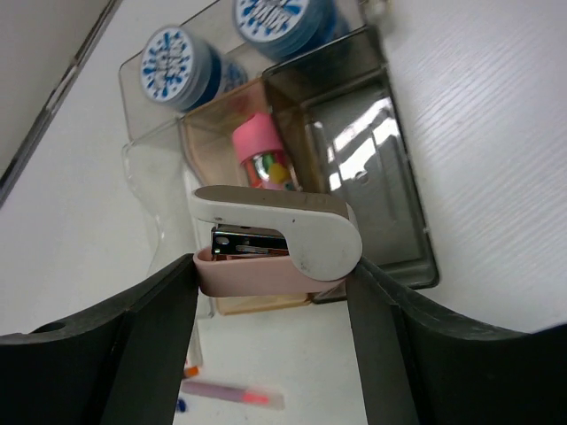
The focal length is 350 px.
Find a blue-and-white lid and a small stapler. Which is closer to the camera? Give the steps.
Blue-and-white lid: pixel (168, 64), depth ~ 27.7 cm
Small stapler: pixel (280, 243), depth ~ 13.3 cm
Compare the depths: 13.3 < 27.7
Closer to the camera: small stapler
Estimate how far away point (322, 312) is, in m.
0.294
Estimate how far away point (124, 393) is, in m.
0.078
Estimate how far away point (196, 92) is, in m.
0.279
